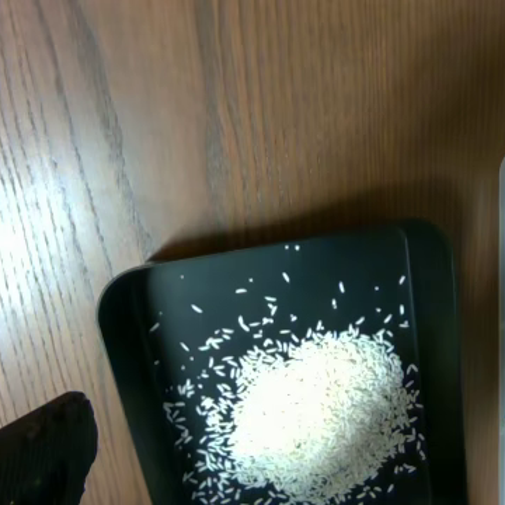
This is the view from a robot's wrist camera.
Query: What distance along the pointing axis separates the jaws from the black tray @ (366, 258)?
(A) 0.180 meters
(B) 0.350 meters
Result: A
Query: How far does the black tray sit to either side of the jaws?
(A) right 0.041 meters
(B) left 0.041 meters
Result: A
